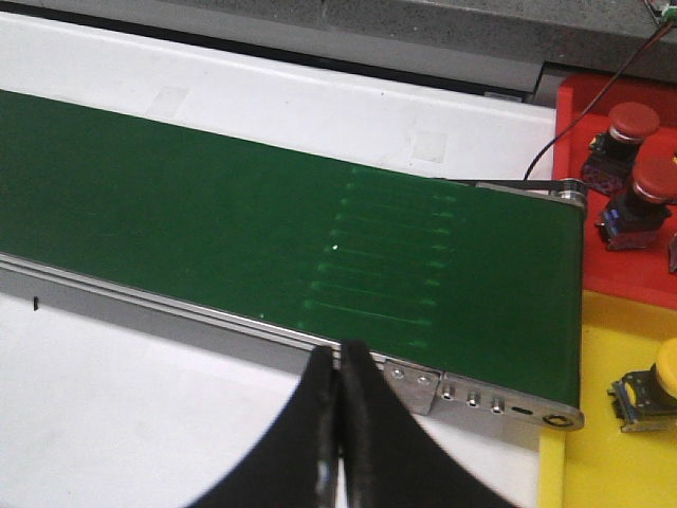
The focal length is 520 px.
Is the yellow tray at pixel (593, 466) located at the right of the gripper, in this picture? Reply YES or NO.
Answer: YES
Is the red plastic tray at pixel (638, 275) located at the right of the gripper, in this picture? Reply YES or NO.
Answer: YES
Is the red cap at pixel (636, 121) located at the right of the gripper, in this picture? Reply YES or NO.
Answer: YES
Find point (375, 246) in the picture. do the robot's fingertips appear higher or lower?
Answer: lower
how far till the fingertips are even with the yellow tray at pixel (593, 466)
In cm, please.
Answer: around 16.7 centimeters
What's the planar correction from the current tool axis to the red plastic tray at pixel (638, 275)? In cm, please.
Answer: right: 23.5 centimeters and down: 10.0 centimeters
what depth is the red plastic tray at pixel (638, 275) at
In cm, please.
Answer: around 41.6 centimeters
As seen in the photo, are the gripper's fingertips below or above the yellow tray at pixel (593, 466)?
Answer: above
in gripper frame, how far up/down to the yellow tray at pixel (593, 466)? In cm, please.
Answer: down: 18.1 centimeters
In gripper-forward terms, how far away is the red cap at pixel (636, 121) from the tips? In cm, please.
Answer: around 32.2 centimeters
